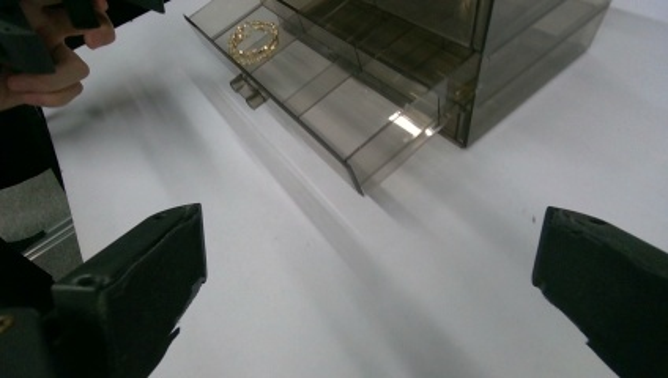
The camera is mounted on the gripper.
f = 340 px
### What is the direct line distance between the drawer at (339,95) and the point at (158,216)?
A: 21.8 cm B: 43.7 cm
A: 21.8 cm

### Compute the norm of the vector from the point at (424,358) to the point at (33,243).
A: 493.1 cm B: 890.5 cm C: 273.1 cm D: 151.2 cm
D: 151.2 cm

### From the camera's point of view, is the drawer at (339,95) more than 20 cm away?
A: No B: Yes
B: Yes

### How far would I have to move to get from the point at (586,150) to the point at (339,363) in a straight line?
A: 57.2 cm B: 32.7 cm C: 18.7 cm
C: 18.7 cm

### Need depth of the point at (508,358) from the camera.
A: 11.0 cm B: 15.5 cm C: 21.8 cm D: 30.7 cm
B: 15.5 cm

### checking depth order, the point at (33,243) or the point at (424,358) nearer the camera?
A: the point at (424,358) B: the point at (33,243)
A: the point at (424,358)

